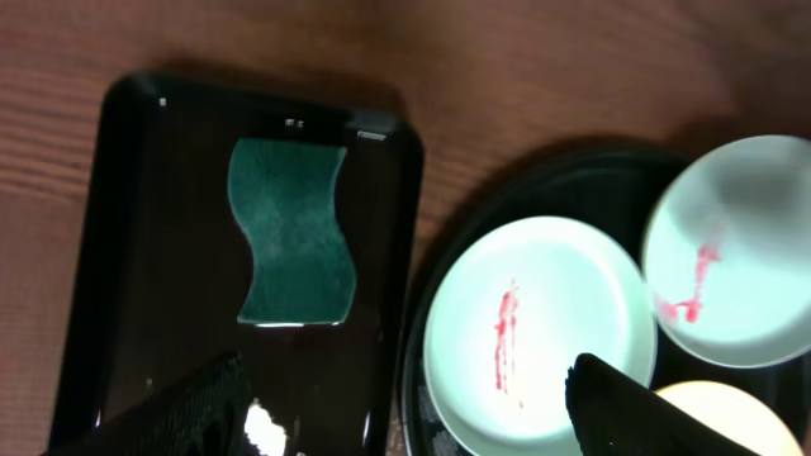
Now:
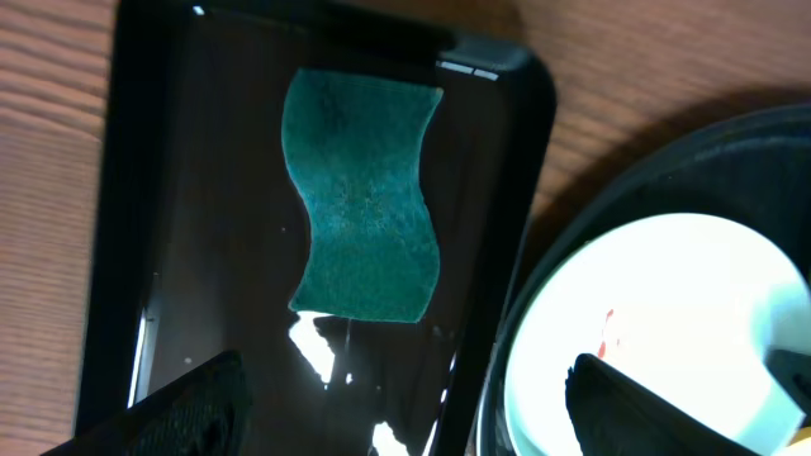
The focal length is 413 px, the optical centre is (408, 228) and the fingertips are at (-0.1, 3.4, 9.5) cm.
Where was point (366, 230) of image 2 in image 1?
[296, 253]
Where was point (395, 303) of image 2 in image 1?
[322, 308]
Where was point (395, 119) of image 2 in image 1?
[313, 170]
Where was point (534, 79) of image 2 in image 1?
[407, 135]
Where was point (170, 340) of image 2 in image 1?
[133, 363]
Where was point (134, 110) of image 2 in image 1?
[111, 176]
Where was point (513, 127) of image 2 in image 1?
[401, 171]
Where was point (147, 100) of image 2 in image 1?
[121, 168]
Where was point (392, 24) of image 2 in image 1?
[305, 105]
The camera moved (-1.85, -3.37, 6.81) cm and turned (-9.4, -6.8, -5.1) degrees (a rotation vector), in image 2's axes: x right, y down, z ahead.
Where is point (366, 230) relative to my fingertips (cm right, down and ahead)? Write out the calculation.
In image 1: (296, 253)
Lens distortion: small
Corrected for the turn = (296, 253) rotated by (9.4, 6.8, 5.1) degrees = (348, 178)
Parallax in y = 178 - 230 = -52 px
Pixels from centre = 178 - 228 = -50 px
Depth = (focal length * move down - pixels from centre * move ahead) / parallax = (413 * (-3.37) - (-50) * 6.81) / (-52) = (-1391.81 - (-340.5)) / (-52) = -1051.31 / (-52) = 20.2 cm
Right of the camera = (x - centre x) * depth / focal length = (366 - 408) * 20.2 / 413 = -2.1 cm
Down from the camera = (y - centre y) * depth / focal length = (230 - 228) * 20.2 / 413 = 0.1 cm
From the fingertips = (right, down, depth) - fingertips = (-2.1, 0.1, 20.2) - (-0.1, 3.4, 9.5) = (-2.0, -3.3, 10.7) cm
Would closing now pinch that exact spot? no
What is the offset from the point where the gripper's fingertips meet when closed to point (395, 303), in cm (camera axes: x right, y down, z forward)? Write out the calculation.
In image 1: (322, 308)
Lens distortion: small
Corrected for the turn = (322, 308) rotated by (9.4, 6.8, 5.1) degrees = (370, 233)
Parallax in y = 233 - 303 = -70 px
Pixels from centre = 233 - 228 = 5 px
Depth = (focal length * move down - pixels from centre * move ahead) / parallax = (413 * (-3.37) - 5 * 6.81) / (-70) = (-1391.81 - 34.05) / (-70) = -1425.86 / (-70) = 20.4 cm
Right of the camera = (x - centre x) * depth / focal length = (395 - 408) * 20.4 / 413 = -0.6 cm
Down from the camera = (y - centre y) * depth / focal length = (303 - 228) * 20.4 / 413 = 3.7 cm
From the fingertips = (right, down, depth) - fingertips = (-0.6, 3.7, 20.4) - (-0.1, 3.4, 9.5) = (-0.5, 0.3, 10.9) cm
Would closing now pinch that exact spot? no
